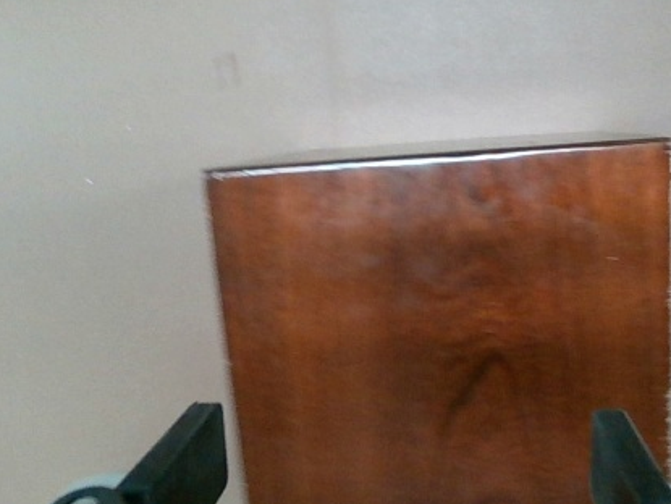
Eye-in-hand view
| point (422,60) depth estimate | 0.53 m |
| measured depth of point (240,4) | 0.55 m |
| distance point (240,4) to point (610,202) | 0.37 m |
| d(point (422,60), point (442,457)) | 0.33 m |
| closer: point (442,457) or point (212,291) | point (442,457) |
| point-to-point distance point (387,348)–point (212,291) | 0.29 m |
